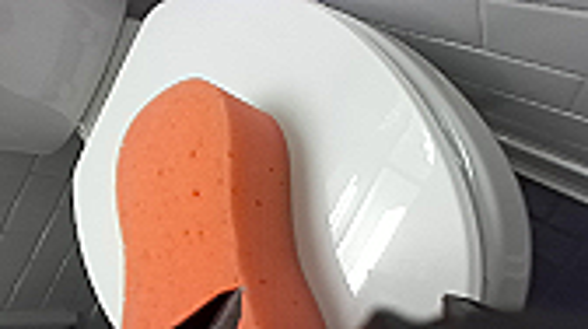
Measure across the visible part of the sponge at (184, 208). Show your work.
Physical span ≈ 11.5 cm
Opposite edges: (121, 212), (288, 202)
Span in the image = √((288 - 121)² + (212 - 202)²) = 167 px
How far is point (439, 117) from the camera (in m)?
0.19
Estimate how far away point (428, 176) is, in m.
0.17
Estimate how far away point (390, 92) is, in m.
0.19
